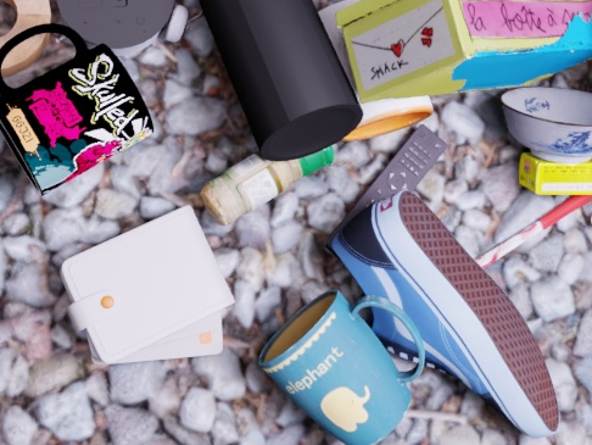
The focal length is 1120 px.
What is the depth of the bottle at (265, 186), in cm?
91.6
